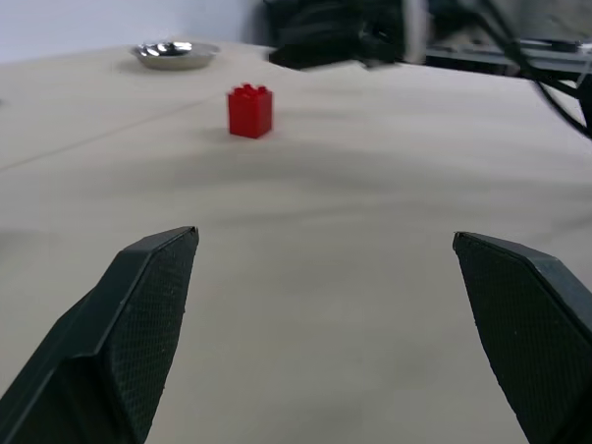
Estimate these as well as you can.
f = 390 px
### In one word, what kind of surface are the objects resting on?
Table

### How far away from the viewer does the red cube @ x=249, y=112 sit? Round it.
0.35 meters

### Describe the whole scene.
A red toy brick and a shiny metal bowl sit on a pale surface. Two dark gripper fingers are open in the foreground, and a blurry dark piece of equipment with a cable is at the top right.

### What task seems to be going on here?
The gripper seems to be getting ready to pick up a small block, perhaps to put it in the bowl.

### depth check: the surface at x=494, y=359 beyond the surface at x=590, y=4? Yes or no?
No

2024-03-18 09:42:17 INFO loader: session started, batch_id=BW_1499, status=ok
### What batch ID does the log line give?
BW_1499

